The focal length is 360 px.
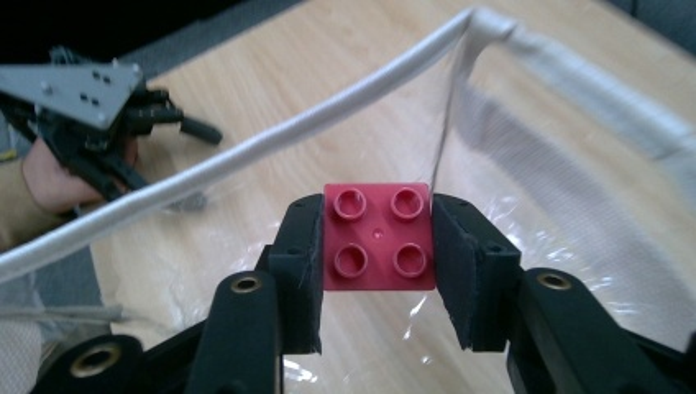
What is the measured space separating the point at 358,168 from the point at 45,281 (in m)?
1.220

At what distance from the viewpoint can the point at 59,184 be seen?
31.2cm

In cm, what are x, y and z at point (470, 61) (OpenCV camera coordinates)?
(5.0, -5.5, 14.4)

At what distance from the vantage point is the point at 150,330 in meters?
0.302

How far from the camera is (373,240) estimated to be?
106 millimetres

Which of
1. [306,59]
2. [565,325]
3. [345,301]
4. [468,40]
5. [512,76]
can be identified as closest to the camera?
[565,325]

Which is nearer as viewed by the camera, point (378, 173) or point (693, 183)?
point (693, 183)

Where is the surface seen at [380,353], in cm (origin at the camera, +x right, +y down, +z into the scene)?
(2.5, 11.9, 27.1)

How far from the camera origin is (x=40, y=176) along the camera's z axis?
0.310 meters

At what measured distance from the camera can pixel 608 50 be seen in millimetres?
367

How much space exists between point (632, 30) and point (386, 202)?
0.430 m

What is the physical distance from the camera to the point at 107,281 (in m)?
0.328

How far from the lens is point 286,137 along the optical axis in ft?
0.375

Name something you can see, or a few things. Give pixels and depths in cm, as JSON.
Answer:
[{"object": "red brick", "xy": [378, 238], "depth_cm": 10.7}]

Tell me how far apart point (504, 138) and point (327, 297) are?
7.70 inches

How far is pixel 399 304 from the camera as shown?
28.5cm

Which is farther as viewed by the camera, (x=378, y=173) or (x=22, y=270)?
(x=378, y=173)

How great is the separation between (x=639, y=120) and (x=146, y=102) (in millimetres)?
355
